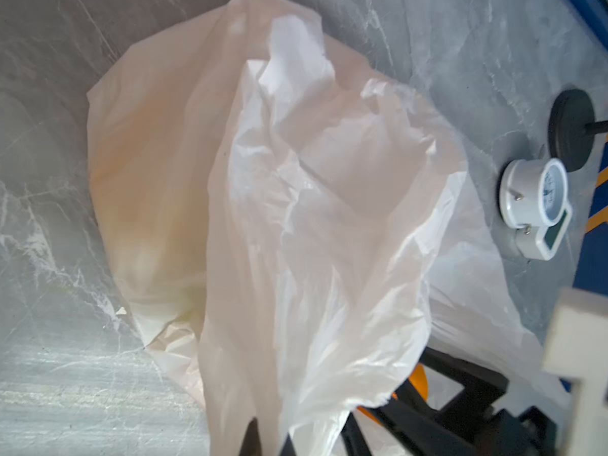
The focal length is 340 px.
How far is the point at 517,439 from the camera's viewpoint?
0.575 ft

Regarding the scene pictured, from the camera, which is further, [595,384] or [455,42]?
[455,42]

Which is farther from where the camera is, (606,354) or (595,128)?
(595,128)

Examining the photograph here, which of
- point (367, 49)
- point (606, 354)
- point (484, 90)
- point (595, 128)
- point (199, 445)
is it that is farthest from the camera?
point (595, 128)

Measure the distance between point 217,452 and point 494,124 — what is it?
0.50 meters

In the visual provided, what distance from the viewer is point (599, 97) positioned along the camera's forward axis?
2.098ft

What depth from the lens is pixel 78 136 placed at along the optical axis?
21.6cm

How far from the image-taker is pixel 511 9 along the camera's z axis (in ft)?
1.58

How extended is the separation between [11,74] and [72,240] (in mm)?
101

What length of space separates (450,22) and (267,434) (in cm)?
46.1

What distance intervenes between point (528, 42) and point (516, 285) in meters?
0.32

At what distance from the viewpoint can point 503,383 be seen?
0.673ft

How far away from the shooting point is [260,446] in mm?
77

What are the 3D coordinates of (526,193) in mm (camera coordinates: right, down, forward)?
(274, -39, 462)

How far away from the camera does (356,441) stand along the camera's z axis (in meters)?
0.18

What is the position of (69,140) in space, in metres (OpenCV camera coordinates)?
(-0.157, -0.054, 0.214)

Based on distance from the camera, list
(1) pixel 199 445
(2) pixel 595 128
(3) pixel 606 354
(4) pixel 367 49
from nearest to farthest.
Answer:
(3) pixel 606 354 < (1) pixel 199 445 < (4) pixel 367 49 < (2) pixel 595 128

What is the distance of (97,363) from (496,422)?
9.89 inches

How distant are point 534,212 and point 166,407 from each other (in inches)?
18.51

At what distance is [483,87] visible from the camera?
46.0 centimetres

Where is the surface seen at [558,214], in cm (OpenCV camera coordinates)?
(33.0, -1.4, 48.8)

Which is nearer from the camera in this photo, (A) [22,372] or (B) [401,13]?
(A) [22,372]

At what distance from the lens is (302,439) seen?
106 mm
